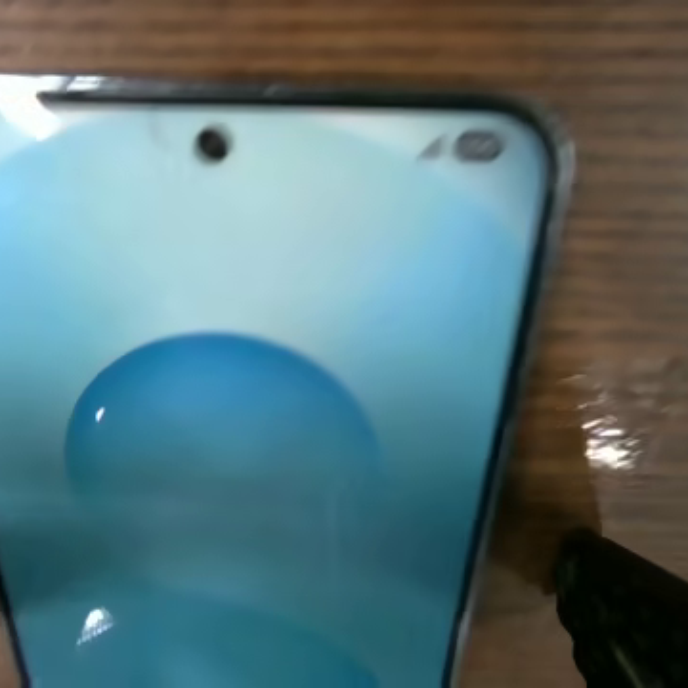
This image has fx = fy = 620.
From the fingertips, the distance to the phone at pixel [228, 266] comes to 5.1 cm.
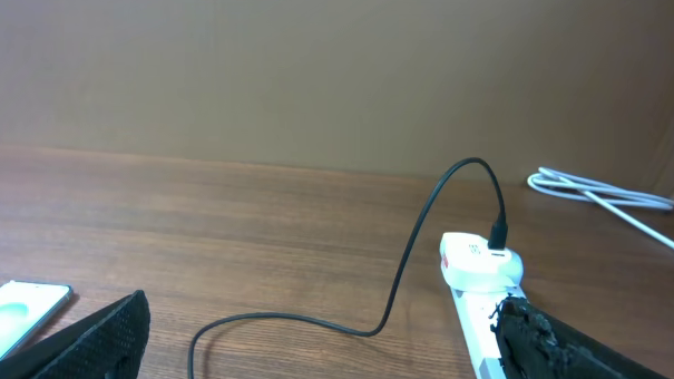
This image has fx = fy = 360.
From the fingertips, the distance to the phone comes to 35.2 cm.
